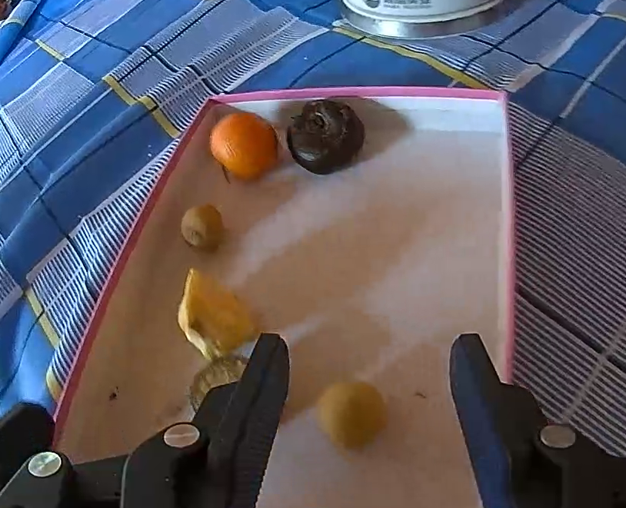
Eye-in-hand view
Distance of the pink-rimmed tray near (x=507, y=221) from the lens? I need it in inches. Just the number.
7.4

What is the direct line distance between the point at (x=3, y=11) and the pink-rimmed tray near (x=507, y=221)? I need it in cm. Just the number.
286.6

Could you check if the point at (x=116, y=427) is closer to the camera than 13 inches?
yes

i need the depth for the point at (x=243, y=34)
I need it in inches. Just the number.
14.8

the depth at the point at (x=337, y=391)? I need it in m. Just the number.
0.175

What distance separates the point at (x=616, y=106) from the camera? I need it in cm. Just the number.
24.3

